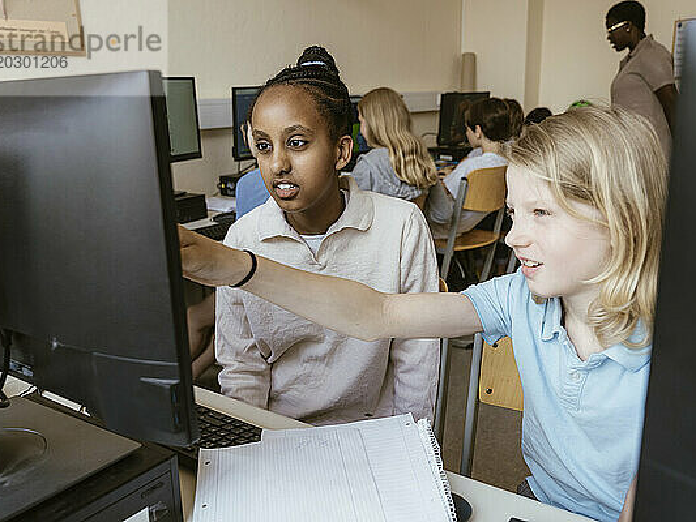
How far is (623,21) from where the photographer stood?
3.87 meters

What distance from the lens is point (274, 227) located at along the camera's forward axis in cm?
125

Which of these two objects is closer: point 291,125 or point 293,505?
point 293,505

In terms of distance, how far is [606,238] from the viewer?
2.70 feet

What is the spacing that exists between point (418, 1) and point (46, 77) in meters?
4.29

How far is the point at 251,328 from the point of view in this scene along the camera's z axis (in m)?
1.27

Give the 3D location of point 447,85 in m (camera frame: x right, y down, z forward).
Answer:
(0.74, -1.32, 4.99)

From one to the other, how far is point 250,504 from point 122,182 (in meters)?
0.41

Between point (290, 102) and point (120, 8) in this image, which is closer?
point (290, 102)

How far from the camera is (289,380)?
1272 mm

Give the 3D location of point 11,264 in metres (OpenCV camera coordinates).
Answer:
(-0.31, 0.00, 0.63)

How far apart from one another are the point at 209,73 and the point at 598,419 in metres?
2.55

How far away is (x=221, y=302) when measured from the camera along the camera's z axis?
1.28 meters

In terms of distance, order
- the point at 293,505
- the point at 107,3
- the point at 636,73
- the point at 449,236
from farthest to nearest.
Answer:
1. the point at 636,73
2. the point at 449,236
3. the point at 107,3
4. the point at 293,505

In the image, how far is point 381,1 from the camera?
4113 millimetres

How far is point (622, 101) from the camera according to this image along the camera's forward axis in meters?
3.79

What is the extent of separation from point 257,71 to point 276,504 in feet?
9.29

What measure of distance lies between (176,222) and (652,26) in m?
4.99

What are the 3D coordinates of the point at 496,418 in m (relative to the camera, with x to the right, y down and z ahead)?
(0.53, 0.56, 2.35)

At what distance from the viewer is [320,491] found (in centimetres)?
76

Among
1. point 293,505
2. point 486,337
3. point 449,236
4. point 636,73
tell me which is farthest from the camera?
point 636,73

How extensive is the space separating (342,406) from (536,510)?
57cm
